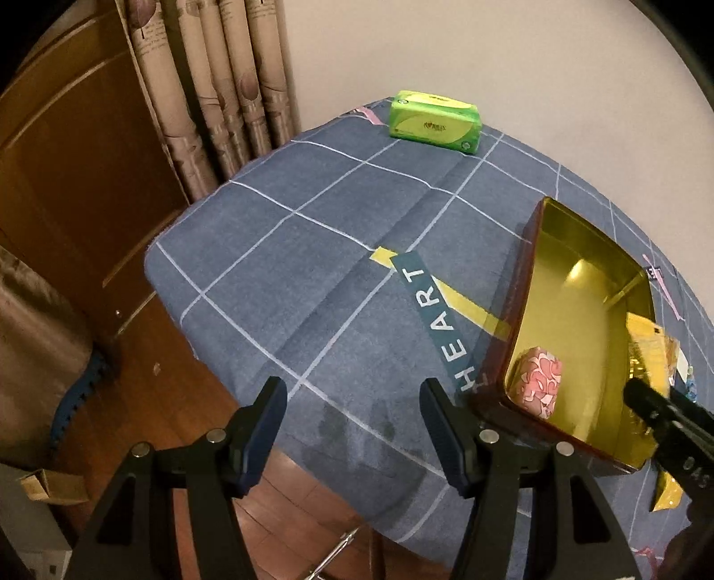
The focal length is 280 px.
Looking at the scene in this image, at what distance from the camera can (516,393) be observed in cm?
16.1

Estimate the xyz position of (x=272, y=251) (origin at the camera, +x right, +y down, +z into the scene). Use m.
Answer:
(-0.074, -0.052, 0.243)

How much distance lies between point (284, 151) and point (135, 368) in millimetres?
851

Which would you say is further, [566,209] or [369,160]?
[369,160]

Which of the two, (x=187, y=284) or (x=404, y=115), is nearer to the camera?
(x=187, y=284)

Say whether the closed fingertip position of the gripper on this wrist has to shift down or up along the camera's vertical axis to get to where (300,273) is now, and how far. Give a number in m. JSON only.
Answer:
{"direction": "up", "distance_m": 0.064}

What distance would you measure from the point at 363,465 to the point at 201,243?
0.839 feet

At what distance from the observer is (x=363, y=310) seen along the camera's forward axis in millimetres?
210

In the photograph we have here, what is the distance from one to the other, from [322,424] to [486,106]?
0.585 m

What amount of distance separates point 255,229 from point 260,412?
21.9 centimetres

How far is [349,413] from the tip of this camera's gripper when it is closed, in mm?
55

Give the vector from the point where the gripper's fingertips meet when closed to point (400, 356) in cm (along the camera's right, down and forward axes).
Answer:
(3.5, 0.0, 6.2)

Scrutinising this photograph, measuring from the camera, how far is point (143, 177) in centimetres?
52.5

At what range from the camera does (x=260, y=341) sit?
20.0 centimetres

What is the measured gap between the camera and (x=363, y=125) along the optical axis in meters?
0.379

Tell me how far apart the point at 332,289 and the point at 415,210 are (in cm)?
12.7

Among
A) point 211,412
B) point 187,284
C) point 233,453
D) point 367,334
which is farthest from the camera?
point 211,412

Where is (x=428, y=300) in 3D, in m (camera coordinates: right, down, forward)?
(0.061, -0.006, 0.214)

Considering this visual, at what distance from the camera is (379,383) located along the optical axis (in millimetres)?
183

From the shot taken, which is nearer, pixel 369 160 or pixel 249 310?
pixel 249 310

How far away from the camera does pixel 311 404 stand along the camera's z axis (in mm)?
175

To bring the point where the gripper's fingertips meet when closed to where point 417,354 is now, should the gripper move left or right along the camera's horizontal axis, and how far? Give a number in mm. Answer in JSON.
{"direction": "right", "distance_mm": 47}

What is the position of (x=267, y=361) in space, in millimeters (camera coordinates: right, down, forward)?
(-62, 39, 192)

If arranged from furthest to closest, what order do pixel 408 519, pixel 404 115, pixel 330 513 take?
pixel 330 513
pixel 404 115
pixel 408 519

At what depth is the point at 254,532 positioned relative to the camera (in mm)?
494

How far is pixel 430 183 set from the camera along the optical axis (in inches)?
11.51

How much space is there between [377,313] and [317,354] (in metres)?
0.056
